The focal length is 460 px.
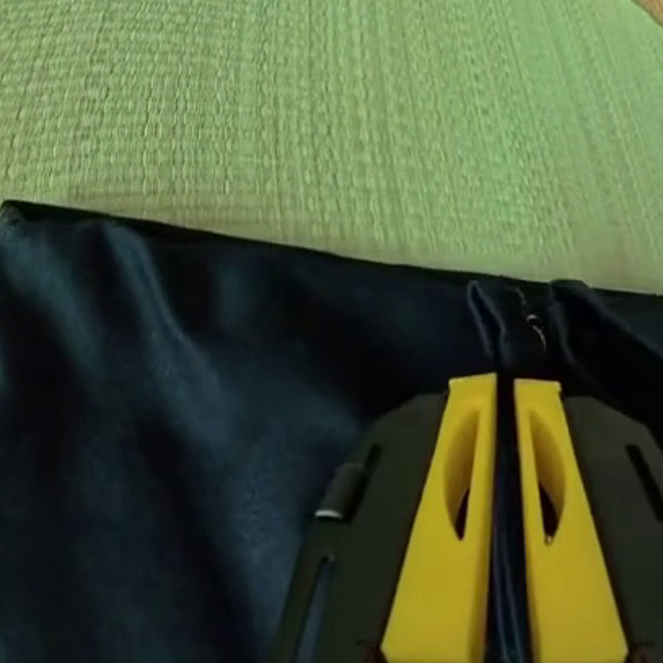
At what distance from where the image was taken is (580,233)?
0.37 metres

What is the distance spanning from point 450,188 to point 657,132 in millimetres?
416

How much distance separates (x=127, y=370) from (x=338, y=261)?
0.395ft

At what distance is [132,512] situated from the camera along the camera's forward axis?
0.18m

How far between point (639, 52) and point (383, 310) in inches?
25.85

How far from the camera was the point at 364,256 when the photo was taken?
0.28 meters

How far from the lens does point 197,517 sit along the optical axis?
0.646 feet

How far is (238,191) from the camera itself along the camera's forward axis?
26.4 cm

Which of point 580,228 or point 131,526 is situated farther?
point 580,228

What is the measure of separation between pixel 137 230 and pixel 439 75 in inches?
10.38

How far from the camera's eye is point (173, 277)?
21.7 cm

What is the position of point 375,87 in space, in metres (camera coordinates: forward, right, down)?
(0.317, 0.020, -0.178)

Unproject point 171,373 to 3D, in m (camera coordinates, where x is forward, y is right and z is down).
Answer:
(0.208, -0.073, 0.017)

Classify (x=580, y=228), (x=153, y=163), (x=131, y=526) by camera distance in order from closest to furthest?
(x=131, y=526) → (x=153, y=163) → (x=580, y=228)

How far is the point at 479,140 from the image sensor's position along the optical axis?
0.34 meters

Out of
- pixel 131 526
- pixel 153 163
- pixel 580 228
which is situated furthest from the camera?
pixel 580 228

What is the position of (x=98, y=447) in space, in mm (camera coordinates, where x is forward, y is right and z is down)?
(184, -101, 43)

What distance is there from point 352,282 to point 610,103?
44.2cm

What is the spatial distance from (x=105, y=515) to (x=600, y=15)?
769mm

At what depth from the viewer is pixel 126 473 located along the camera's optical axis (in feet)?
0.61

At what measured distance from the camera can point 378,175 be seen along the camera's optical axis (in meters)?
0.30

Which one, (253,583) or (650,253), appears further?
(650,253)
